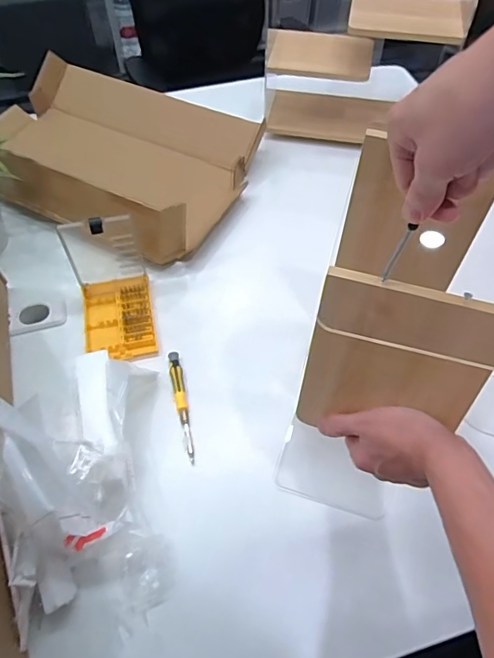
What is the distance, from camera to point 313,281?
0.863m

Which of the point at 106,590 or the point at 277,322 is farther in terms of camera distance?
the point at 277,322

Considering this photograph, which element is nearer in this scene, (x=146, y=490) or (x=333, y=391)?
(x=333, y=391)

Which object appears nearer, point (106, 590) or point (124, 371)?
point (106, 590)

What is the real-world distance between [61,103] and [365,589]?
113.0cm

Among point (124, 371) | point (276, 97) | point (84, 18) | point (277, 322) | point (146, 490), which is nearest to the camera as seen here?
point (146, 490)

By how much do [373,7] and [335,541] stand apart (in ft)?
2.969

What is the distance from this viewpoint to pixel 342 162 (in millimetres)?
1043

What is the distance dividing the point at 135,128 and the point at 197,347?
58.8 centimetres

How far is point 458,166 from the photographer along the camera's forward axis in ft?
0.938

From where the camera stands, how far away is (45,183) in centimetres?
84.0

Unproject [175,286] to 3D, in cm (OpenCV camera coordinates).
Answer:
(-12.4, -7.4, 84.6)

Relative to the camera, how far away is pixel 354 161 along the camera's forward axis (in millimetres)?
1048

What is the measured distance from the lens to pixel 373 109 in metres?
1.073

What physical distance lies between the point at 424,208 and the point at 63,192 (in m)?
0.684

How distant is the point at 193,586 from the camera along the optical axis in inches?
23.43

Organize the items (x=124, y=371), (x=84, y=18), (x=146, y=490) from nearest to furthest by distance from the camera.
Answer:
(x=146, y=490) < (x=124, y=371) < (x=84, y=18)

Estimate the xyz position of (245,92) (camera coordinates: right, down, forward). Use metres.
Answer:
(-0.004, -0.582, 1.191)

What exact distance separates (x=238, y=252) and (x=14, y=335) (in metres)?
0.412

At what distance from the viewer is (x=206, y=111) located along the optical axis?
40.21 inches

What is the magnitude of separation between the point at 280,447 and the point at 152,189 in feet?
2.191

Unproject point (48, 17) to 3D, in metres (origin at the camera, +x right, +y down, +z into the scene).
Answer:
(-0.918, -1.442, 2.238)

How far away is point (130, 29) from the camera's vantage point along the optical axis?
2341 millimetres
